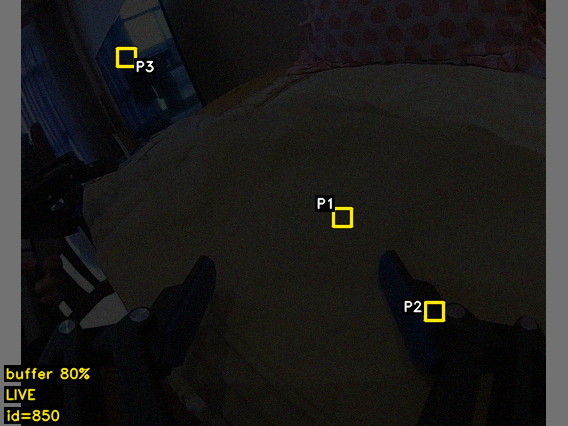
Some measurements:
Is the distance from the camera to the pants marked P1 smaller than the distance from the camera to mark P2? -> no
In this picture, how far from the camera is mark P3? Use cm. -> 102.8
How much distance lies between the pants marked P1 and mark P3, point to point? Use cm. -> 140.7
